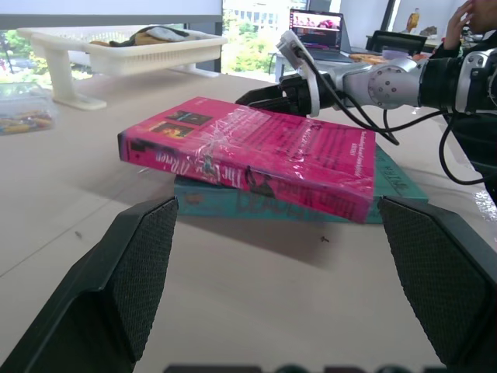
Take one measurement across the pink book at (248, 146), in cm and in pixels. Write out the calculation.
True size ≈ 21.2 cm
Edges: (146, 120), (373, 179)
Apparent size = √((373 - 146)² + (179 - 120)²) = 235 px
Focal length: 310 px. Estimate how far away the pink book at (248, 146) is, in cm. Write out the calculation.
Distance from the camera = focal length · true size / apparent size = 310 · 21.2 / 235 = 28.0 cm
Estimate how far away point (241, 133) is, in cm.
29.6
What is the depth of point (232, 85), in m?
0.711
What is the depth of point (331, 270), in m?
0.236
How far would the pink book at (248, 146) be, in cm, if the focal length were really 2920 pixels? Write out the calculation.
Distance from the camera = focal length · true size / apparent size = 2920 · 21.2 / 235 = 263.4 cm
